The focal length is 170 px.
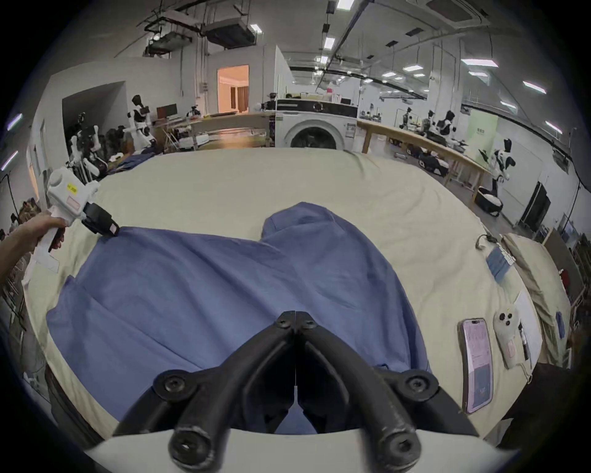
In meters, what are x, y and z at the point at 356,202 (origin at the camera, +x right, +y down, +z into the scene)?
(0.149, -0.083, 0.406)

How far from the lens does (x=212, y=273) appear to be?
0.721 feet

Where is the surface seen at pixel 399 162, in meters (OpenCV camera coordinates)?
(0.570, -0.405, 0.796)

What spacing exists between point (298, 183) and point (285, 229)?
9.53 inches

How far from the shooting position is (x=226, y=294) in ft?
0.662

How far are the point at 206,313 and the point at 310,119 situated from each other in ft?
4.151

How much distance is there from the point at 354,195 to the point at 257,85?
20.269 feet

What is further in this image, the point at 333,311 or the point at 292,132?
the point at 292,132

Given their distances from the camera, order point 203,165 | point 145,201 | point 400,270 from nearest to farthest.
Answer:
point 400,270, point 145,201, point 203,165

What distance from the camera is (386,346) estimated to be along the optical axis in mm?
163

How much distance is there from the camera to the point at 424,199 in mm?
474

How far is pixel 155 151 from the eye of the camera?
243.8cm

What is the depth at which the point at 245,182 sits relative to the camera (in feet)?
1.528

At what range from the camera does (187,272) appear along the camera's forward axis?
8.47 inches

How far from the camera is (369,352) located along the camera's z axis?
0.525ft

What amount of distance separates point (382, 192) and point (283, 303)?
439 millimetres

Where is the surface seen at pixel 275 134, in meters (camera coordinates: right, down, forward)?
(-0.144, -0.741, 1.123)

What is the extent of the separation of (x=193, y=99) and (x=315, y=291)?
637.7 cm

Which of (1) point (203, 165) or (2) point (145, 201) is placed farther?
(1) point (203, 165)

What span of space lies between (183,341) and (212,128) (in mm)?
1576

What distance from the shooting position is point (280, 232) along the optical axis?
0.268m

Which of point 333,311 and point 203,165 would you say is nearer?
point 333,311

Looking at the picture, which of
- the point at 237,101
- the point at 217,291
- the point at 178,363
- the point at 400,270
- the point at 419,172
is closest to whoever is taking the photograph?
the point at 178,363
